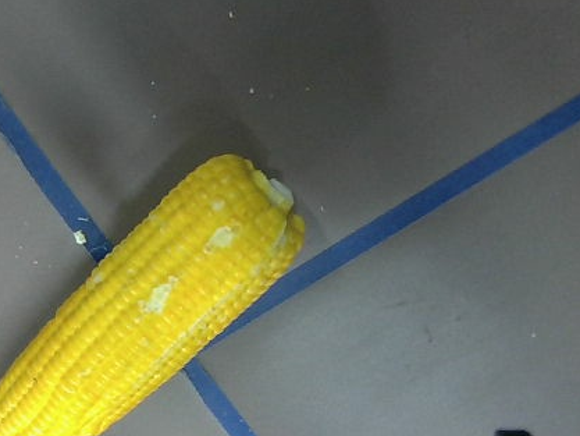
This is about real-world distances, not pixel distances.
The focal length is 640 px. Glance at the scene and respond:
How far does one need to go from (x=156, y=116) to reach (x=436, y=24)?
0.378 feet

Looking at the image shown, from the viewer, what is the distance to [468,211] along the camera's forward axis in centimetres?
27.6

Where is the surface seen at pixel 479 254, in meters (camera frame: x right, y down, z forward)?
(0.080, 0.015, 0.281)

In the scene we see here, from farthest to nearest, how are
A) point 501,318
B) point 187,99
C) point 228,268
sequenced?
point 501,318
point 187,99
point 228,268

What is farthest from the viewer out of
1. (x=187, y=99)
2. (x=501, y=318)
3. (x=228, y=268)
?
(x=501, y=318)

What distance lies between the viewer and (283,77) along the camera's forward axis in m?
0.255

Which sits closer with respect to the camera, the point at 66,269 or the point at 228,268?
the point at 228,268

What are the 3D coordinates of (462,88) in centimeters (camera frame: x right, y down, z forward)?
(6.8, -5.1, 26.2)

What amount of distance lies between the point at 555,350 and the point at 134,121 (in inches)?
8.20

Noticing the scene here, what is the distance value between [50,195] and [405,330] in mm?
162

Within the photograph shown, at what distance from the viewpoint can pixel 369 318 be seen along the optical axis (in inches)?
11.20

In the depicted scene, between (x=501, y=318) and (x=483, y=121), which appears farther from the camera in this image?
(x=501, y=318)

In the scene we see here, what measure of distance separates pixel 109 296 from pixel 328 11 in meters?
0.136

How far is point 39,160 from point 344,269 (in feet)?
0.441

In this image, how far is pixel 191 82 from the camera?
25.3 centimetres

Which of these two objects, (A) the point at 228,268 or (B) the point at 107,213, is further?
(B) the point at 107,213

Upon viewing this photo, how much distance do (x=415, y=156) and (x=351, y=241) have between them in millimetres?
44

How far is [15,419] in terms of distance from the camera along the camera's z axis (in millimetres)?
238

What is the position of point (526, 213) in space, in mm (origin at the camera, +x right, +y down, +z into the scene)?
(98, -2, 278)

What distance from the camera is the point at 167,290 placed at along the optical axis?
223mm

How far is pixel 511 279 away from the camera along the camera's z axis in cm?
28.5

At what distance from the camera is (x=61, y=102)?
250 millimetres

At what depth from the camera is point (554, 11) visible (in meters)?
0.258
